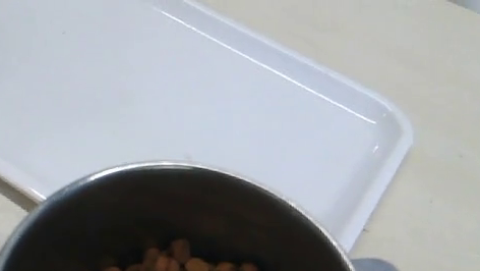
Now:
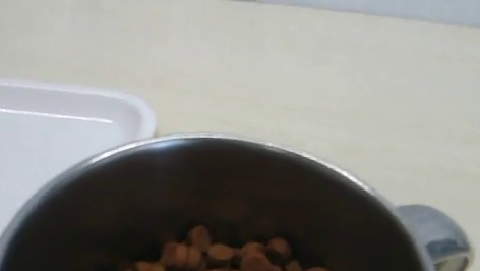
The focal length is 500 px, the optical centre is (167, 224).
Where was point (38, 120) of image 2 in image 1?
[287, 48]
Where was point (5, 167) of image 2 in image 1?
[270, 80]
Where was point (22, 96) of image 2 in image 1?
[273, 24]
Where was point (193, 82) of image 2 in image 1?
[405, 50]
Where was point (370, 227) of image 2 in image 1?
moved
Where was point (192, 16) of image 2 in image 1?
out of view
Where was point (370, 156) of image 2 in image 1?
out of view
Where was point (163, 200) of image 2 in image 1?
moved
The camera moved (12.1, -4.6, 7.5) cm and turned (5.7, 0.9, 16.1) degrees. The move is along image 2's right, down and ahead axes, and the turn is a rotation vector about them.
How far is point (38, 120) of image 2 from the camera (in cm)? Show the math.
In image 1: (287, 48)
Lens distortion: small
Without the rotation = (287, 48) rotated by (-5.7, -0.9, -16.1) degrees = (230, 78)
Shift in x = 230 − 38 = 192 px
Pixels from centre = 230 − 167 = 63 px
Depth = (focal length × move right − pixels from centre × move ahead) / shift = (500 × 12.1 − 63 × 7.5) / 192 = (6050 − 472.5) / 192 = 5577.5 / 192 = 29.0 cm
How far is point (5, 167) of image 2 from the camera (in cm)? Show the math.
In image 1: (270, 80)
Lens distortion: small
Without the rotation = (270, 80) rotated by (-5.7, -0.9, -16.1) degrees = (224, 111)
Shift in x = 224 − 5 = 219 px
Pixels from centre = 224 − 167 = 57 px
Depth = (focal length × move right − pixels from centre × move ahead) / shift = (500 × 12.1 − 57 × 7.5) / 219 = (6050 − 427.5) / 219 = 5622.5 / 219 = 25.7 cm
